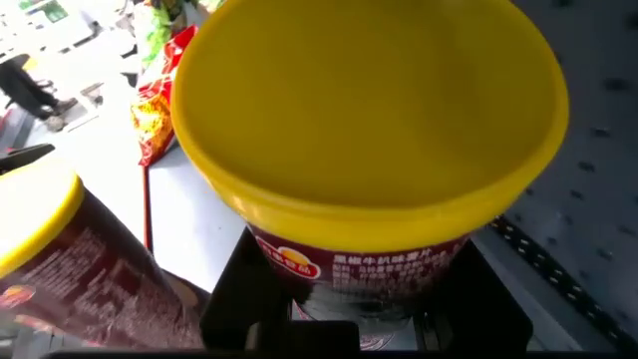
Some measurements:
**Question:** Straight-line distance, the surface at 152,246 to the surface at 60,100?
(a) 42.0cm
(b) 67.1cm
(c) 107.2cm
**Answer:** c

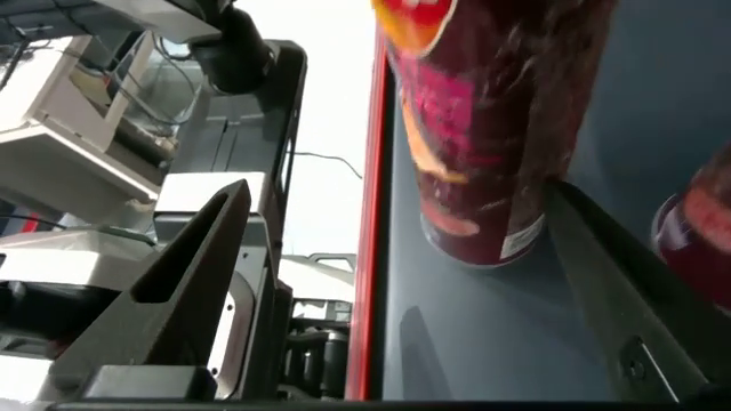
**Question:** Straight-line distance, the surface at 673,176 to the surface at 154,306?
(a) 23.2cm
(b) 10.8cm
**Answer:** a

